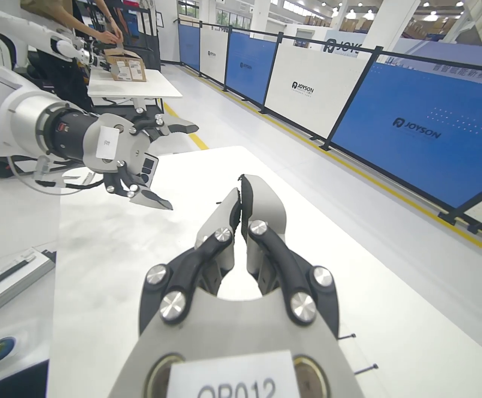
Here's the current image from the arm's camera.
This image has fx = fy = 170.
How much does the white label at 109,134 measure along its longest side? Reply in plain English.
3.8 cm, roughly.
